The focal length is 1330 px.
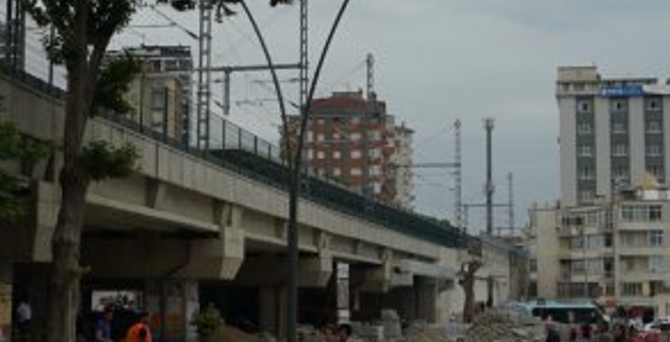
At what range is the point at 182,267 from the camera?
49.5m

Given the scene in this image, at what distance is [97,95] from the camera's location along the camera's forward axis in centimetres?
2907

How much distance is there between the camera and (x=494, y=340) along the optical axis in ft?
203

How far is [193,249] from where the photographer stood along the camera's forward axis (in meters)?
48.7

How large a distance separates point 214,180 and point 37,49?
1543 centimetres

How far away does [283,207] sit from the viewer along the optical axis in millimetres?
53900

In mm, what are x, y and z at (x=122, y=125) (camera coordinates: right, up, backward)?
(-5764, 1245, -35813)

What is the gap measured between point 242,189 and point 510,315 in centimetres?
3090

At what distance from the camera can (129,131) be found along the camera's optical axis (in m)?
36.0

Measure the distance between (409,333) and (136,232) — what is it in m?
27.9

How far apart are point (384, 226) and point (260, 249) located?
60.2ft

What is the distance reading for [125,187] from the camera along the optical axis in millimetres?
37587

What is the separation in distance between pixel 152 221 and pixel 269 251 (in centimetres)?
2169

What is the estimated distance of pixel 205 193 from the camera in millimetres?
44026

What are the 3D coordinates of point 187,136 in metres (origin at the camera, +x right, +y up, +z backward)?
(-4.97, 1.15, -44.32)

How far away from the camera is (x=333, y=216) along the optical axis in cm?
6399

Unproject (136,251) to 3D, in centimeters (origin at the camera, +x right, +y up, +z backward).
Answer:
(-760, -307, -5059)
